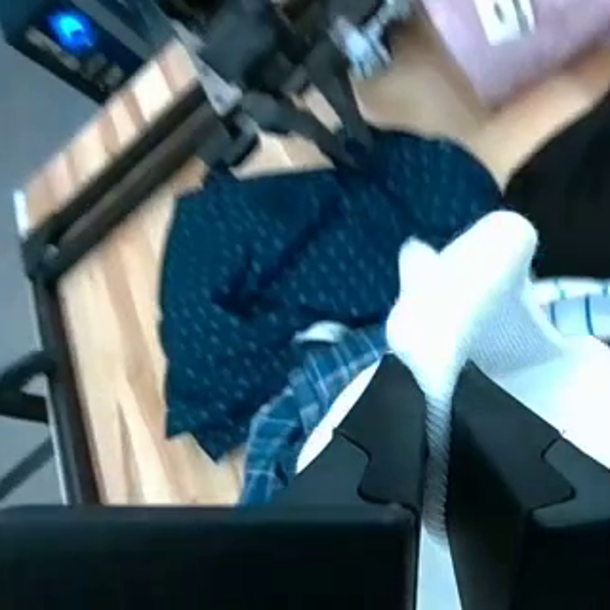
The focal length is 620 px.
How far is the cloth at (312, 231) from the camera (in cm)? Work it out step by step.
Actual size ≈ 27.3 cm
Opposite edges: (169, 356), (421, 138)
Apparent size = √((421 - 169)² + (356 - 138)²) = 333 px
Distance from the camera = focal length · actual size / apparent size = 620 · 27.3 / 333 = 50.8 cm
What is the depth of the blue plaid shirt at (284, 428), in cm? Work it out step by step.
Actual size ≈ 12.4 cm
Opposite edges: (244, 484), (357, 330)
Apparent size = √((357 - 244)² + (484 - 330)²) = 191 px
Distance from the camera = focal length · actual size / apparent size = 620 · 12.4 / 191 = 40.3 cm
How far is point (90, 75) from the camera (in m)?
2.08
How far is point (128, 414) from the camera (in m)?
0.59
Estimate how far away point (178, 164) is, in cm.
67.6
